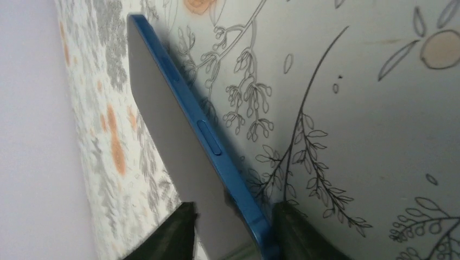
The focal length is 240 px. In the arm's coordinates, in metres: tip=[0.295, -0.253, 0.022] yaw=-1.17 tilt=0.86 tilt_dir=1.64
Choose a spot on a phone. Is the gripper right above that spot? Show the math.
Phone: at (210, 184)
Where the gripper would land: (235, 214)
Offset right in the picture ≈ -0.017 m
Offset up in the picture ≈ 0.007 m
Picture right, in the arm's axes = (cos(yaw), sin(yaw)) = (cos(-1.17), sin(-1.17)) = (0.390, -0.921)
Picture up, in the arm's axes = (-sin(yaw), cos(yaw)) = (0.921, 0.390)
Move = offset right × picture right + offset up × picture up = -0.017 × (0.390, -0.921) + 0.007 × (0.921, 0.390) = (0.000, 0.018) m
New position = tip + move = (0.295, -0.253) + (0.000, 0.018) = (0.295, -0.235) m
Distance to move = √(0.000² + 0.018²) = 0.018 m
Lined up (within 0.02 m)? 0.018 < 0.02, so yes
